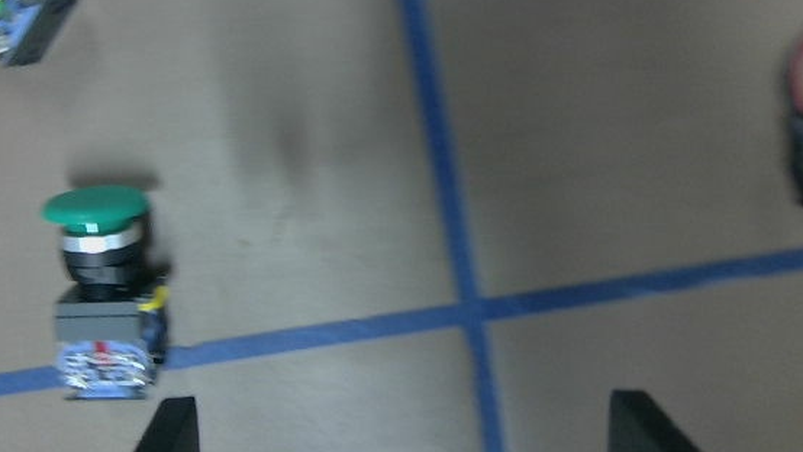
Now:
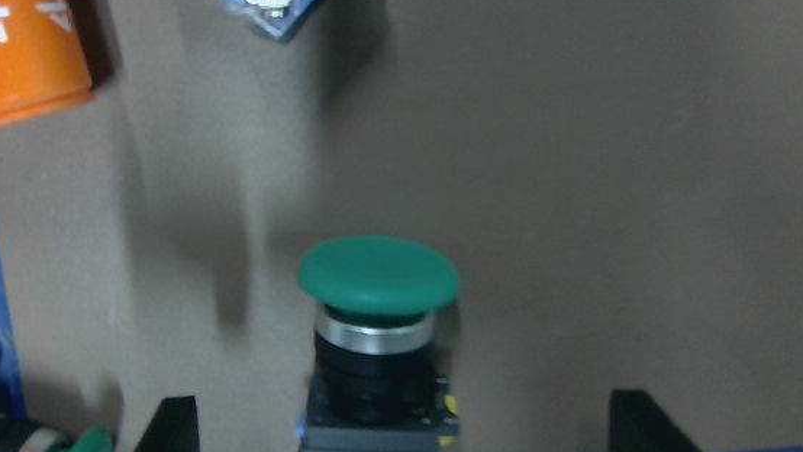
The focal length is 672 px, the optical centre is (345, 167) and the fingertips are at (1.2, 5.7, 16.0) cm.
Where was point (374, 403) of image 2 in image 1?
[100, 286]
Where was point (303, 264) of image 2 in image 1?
[49, 203]
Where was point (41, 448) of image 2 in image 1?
out of view
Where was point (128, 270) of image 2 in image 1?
out of view
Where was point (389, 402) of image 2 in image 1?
[107, 284]
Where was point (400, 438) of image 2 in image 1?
[117, 306]
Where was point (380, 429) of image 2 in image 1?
[105, 302]
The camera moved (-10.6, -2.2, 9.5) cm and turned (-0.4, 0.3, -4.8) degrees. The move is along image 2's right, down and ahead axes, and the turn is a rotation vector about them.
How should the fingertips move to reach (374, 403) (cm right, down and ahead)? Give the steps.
In image 1: (100, 286)
Lens distortion: small
Corrected for the turn = (100, 286) rotated by (0.4, -0.3, 4.8) degrees = (87, 260)
Parallax in x = 87 - 374 = -287 px
Pixels from centre = 87 - 345 = -258 px
Depth = (focal length · move right - pixels from centre · move ahead) / parallax = (672 · (-10.6) - (-258) · 9.5) / (-287) = (-7123.2 - (-2451)) / (-287) = -4672.2 / (-287) = 16.3 cm
Right of the camera = (x - centre x) · depth / focal length = (374 - 345) · 16.3 / 672 = 0.7 cm
Down from the camera = (y - centre y) · depth / focal length = (403 - 167) · 16.3 / 672 = 5.7 cm
Offset = (right, down, depth) - fingertips = (0.7, 5.7, 16.3) - (1.2, 5.7, 16.0) = (-0.5, 0.0, 0.3) cm
Between the fingers? yes
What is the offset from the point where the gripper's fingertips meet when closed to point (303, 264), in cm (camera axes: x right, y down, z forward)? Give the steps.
In image 1: (49, 203)
Lens distortion: small
Corrected for the turn = (49, 203) rotated by (0.4, -0.3, 4.8) degrees = (43, 173)
Parallax in x = 43 - 303 = -260 px
Pixels from centre = 43 - 345 = -302 px
Depth = (focal length · move right - pixels from centre · move ahead) / parallax = (672 · (-10.6) - (-302) · 9.5) / (-260) = (-7123.2 - (-2869)) / (-260) = -4254.2 / (-260) = 16.4 cm
Right of the camera = (x - centre x) · depth / focal length = (303 - 345) · 16.4 / 672 = -1.0 cm
Down from the camera = (y - centre y) · depth / focal length = (264 - 167) · 16.4 / 672 = 2.4 cm
Offset = (right, down, depth) - fingertips = (-1.0, 2.4, 16.4) - (1.2, 5.7, 16.0) = (-2.2, -3.3, 0.4) cm
Between the fingers? no
